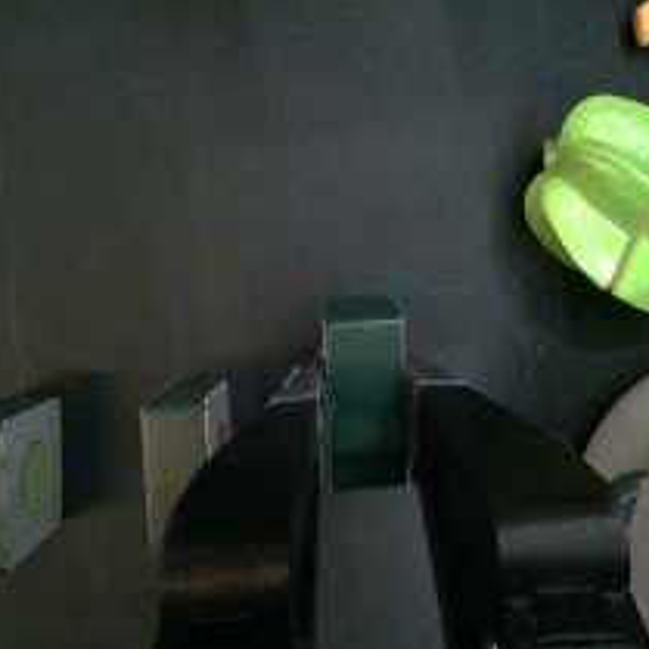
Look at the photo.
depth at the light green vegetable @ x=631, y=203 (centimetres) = 16.8
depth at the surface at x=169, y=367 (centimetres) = 20.1
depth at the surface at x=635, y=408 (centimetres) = 18.7
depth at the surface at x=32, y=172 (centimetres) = 19.9
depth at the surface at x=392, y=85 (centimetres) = 20.5
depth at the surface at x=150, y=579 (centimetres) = 20.1
